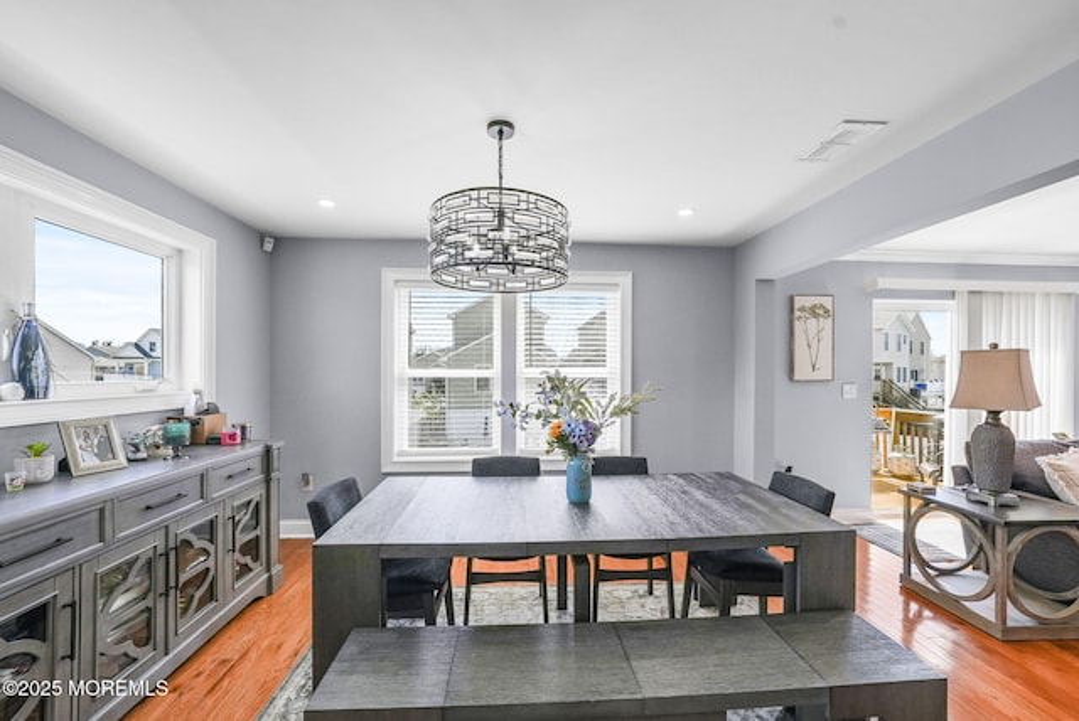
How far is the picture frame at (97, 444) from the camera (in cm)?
223.6
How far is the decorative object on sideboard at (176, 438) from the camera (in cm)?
272.1
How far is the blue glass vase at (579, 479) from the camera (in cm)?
232.8
